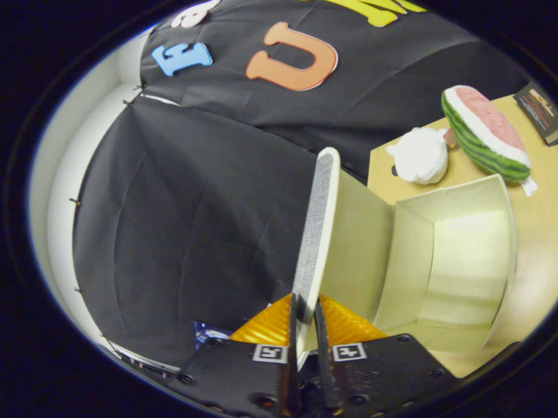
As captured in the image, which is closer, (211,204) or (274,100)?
(274,100)

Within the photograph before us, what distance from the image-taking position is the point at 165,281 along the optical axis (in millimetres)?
730

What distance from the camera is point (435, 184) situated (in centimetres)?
34.5

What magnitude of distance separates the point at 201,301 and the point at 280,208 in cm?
69.0

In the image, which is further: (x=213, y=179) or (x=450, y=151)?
(x=213, y=179)

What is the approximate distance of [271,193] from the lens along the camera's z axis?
872mm

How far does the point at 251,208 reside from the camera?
2.846 ft

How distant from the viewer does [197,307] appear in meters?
0.77

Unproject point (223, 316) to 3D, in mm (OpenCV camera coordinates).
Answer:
(-330, 658, 822)

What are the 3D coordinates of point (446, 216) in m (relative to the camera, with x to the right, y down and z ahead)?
(0.329, 0.016, 0.260)

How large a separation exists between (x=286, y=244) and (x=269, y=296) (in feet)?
1.17

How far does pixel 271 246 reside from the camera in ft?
2.94

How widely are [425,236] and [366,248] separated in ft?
0.60

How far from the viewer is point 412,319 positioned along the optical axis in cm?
22.5

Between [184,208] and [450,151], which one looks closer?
[450,151]

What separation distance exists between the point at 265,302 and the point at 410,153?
39.90 inches

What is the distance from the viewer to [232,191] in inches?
33.18
